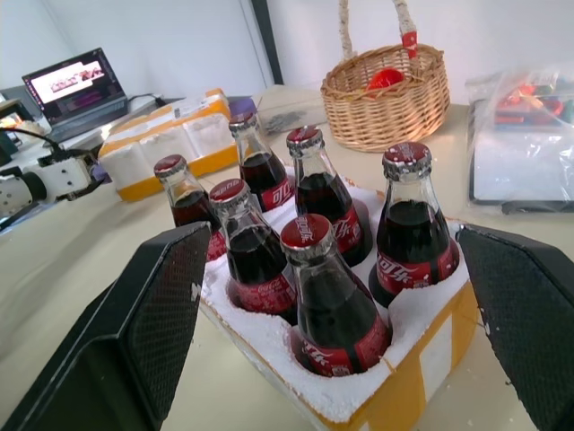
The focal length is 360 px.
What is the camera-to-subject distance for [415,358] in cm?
19.4

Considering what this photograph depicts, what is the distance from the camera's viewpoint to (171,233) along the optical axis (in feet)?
0.274

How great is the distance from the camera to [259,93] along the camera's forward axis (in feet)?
3.008

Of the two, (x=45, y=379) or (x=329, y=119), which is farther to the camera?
(x=329, y=119)

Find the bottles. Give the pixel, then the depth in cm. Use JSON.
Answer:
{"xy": [328, 296], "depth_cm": 17.5}

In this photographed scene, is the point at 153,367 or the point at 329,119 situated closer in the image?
the point at 153,367

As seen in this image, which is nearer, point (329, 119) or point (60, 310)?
point (60, 310)

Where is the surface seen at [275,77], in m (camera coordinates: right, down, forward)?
(-0.023, -0.449, 1.161)

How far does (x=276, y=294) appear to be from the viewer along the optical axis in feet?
0.813

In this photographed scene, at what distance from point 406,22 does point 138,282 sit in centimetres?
48.0

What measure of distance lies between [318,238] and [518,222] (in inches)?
11.56

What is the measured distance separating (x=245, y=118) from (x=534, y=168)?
0.983 feet

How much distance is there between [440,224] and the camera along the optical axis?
0.686 feet

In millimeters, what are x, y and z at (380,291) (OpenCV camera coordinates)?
(68, 53, 245)

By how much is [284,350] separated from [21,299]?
483 millimetres

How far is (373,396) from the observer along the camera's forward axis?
174 millimetres

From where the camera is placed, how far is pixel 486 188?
1.261ft

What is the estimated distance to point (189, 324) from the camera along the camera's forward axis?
83mm

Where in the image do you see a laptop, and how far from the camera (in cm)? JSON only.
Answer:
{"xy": [76, 80], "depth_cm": 148.1}
